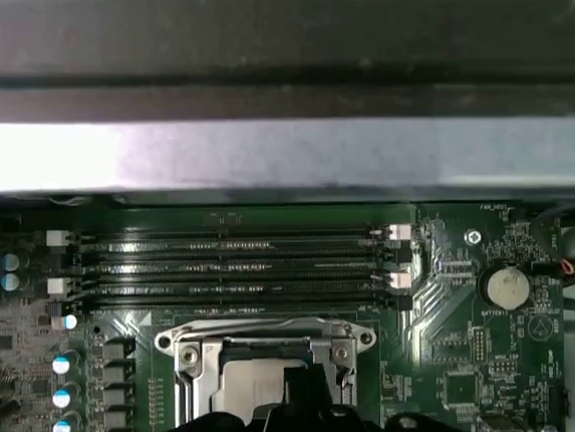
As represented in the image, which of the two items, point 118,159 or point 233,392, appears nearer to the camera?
point 118,159

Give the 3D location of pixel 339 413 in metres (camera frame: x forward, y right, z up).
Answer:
(0.112, 0.015, -0.056)

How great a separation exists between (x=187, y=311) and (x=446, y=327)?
12.2 centimetres

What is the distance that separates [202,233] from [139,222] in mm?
29

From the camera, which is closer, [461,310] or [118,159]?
[118,159]

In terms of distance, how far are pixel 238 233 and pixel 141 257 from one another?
0.05 m

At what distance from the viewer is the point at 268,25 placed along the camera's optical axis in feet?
0.12

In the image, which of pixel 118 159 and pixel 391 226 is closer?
pixel 118 159

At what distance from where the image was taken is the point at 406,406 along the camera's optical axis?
186 millimetres

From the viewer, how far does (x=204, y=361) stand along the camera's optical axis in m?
0.18

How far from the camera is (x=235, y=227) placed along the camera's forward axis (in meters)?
0.18

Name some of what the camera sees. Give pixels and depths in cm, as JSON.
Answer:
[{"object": "chip", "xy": [254, 386], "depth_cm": 17.5}]

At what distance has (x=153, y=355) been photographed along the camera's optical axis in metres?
0.18

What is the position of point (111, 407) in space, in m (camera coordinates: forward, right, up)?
(0.178, -0.081, -0.088)

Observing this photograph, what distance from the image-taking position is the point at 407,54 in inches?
1.48

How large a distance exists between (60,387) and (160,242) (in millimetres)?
81

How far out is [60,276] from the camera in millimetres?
167

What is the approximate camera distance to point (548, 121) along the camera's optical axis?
0.126 feet
